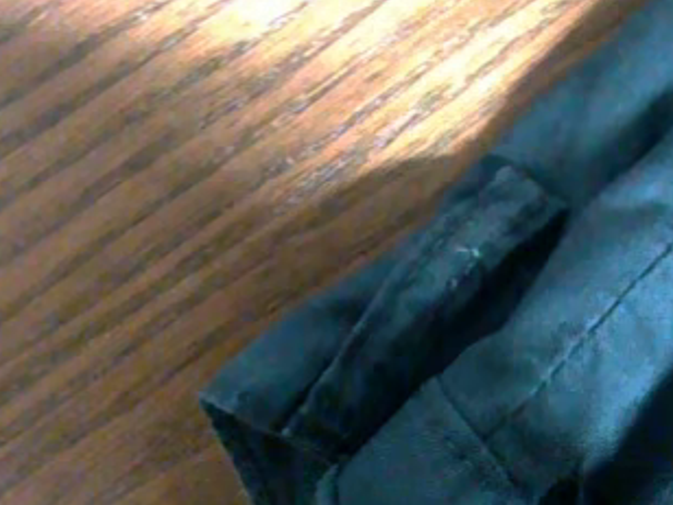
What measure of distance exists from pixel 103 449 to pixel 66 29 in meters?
0.06

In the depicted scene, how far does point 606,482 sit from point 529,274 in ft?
0.10

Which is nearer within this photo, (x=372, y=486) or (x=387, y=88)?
(x=372, y=486)

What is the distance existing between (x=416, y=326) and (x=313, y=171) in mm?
29

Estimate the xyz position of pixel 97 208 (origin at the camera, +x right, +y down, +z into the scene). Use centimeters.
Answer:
(-3.2, -0.6, 10.9)

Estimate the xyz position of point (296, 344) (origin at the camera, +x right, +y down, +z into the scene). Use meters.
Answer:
(-0.005, 0.013, 0.100)

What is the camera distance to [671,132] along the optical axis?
9.8 cm

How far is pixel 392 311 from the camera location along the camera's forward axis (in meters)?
0.10

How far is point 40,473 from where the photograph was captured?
0.11 meters

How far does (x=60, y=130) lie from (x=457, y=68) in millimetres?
57

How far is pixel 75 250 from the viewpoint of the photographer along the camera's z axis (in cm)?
10.9

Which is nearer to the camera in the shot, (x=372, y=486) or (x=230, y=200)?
(x=372, y=486)

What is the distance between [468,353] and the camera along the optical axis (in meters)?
0.09

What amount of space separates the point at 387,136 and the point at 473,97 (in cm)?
1.5

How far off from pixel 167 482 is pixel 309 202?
0.152 ft

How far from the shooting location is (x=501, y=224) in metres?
0.10

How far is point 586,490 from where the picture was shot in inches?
3.55

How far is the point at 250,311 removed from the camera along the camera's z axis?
11.0 centimetres

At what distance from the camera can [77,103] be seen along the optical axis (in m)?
0.11

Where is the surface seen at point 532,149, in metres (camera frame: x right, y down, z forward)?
(0.029, -0.015, 0.104)
